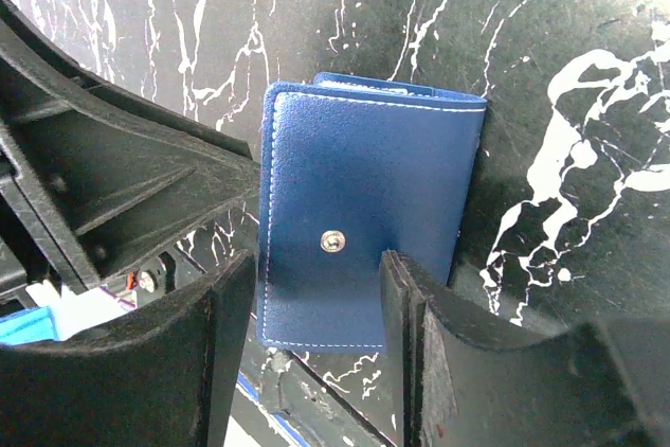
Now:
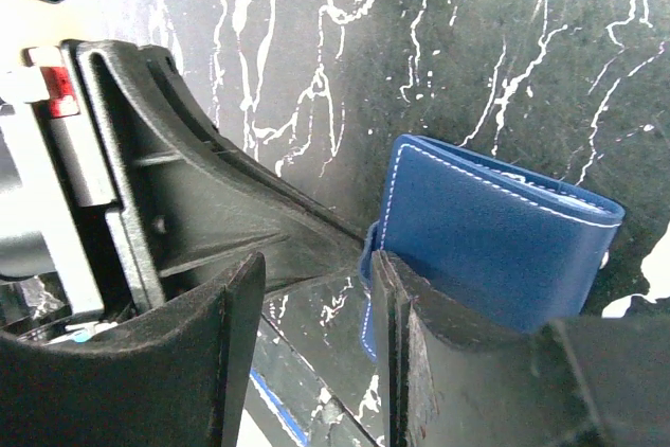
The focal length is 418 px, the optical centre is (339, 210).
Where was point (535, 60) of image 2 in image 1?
[439, 7]
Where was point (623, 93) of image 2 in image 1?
[507, 31]
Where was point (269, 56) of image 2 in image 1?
[205, 17]
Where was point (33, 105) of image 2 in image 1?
out of view
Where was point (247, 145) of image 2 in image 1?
[186, 108]
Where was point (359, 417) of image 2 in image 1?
[306, 360]
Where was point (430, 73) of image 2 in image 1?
[354, 24]
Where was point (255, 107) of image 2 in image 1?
[193, 69]
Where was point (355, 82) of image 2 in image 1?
[288, 36]
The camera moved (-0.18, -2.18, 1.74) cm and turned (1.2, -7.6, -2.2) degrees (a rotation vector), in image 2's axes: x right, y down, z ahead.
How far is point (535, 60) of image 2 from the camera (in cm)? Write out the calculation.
In image 1: (439, 7)
Lens distortion: small
Corrected for the turn = (439, 7) rotated by (-1.2, 7.6, 2.2) degrees = (507, 14)
Parallax in y = 14 − 60 = -46 px
Pixels from centre = 14 − 210 = -196 px
Depth = (focal length × move down − pixels from centre × move ahead) / parallax = (418 × (-2.18) − (-196) × 1.74) / (-46) = (-911.24 − (-341.04)) / (-46) = -570.2 / (-46) = 12.4 cm
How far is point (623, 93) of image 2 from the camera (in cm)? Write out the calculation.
In image 1: (507, 31)
Lens distortion: small
Corrected for the turn = (507, 31) rotated by (-1.2, 7.6, 2.2) degrees = (581, 38)
Parallax in y = 38 − 93 = -55 px
Pixels from centre = 38 − 210 = -172 px
Depth = (focal length × move down − pixels from centre × move ahead) / parallax = (418 × (-2.18) − (-172) × 1.74) / (-55) = (-911.24 − (-299.28)) / (-55) = -611.96 / (-55) = 11.1 cm
